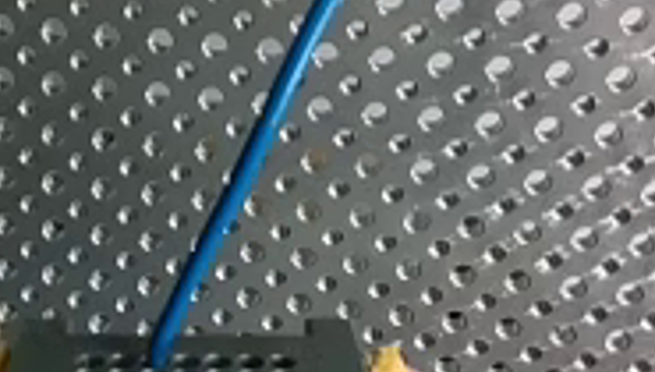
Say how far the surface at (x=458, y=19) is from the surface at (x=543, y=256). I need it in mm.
96mm
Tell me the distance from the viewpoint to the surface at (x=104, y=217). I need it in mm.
411mm
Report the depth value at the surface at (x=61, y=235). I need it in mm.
414mm
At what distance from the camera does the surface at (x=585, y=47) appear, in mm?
384mm
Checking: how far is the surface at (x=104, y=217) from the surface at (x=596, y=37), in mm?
190mm
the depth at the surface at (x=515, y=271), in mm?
415mm
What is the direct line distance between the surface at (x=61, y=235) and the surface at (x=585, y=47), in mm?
205mm
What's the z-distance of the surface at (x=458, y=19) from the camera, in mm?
381mm
